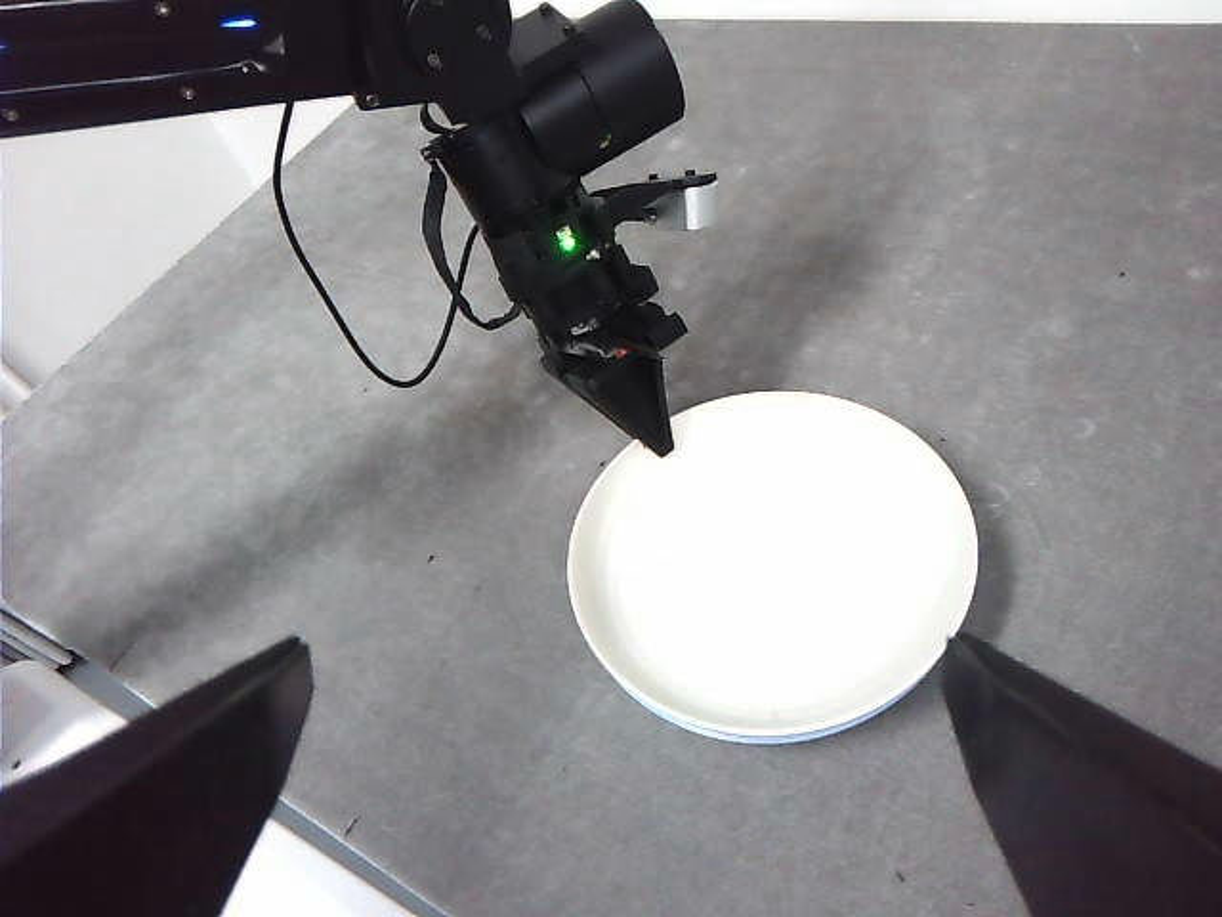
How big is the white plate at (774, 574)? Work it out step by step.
Actual span ≈ 20.1 cm
Edges: (605, 667), (944, 464)
Span in pixels = √((944 - 605)² + (667 - 464)²) = 395 px
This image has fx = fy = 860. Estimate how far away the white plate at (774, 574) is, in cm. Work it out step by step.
Depth = focal length · actual span / span in pixels = 860 · 20.1 / 395 = 43.8 cm
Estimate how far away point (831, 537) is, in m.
0.46
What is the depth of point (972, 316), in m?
0.54
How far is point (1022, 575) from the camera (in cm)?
43.2
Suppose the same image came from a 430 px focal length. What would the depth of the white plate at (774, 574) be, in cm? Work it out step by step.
Depth = focal length · actual span / span in pixels = 430 · 20.1 / 395 = 21.9 cm
